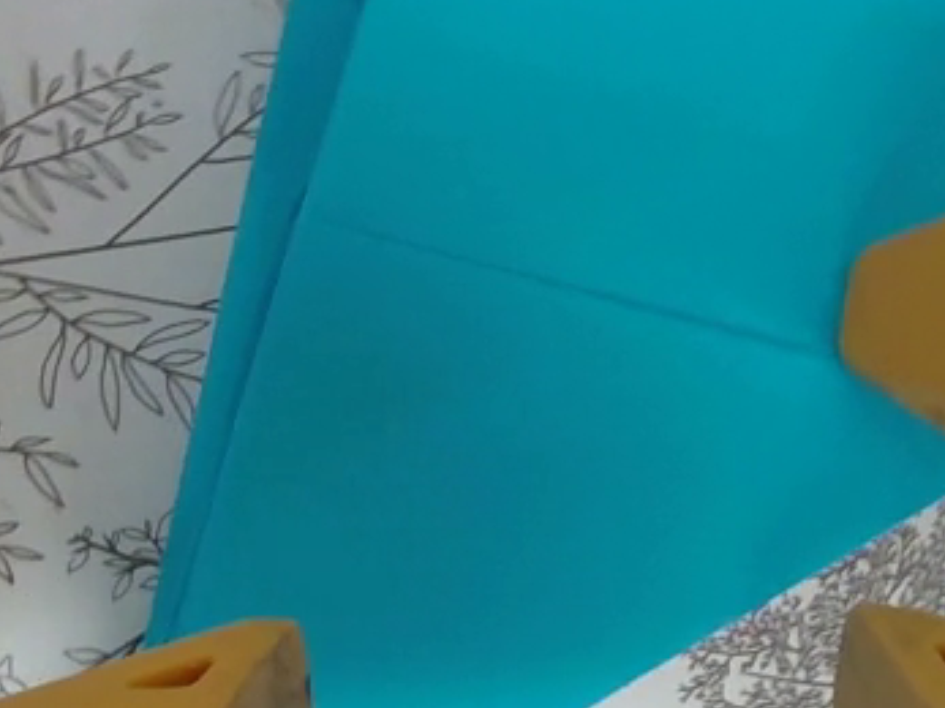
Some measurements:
Using the gripper's own axes, the move from the fingertips to the paper at [551, 423] is 0.002 m left, 0.000 m up and 0.037 m forward.
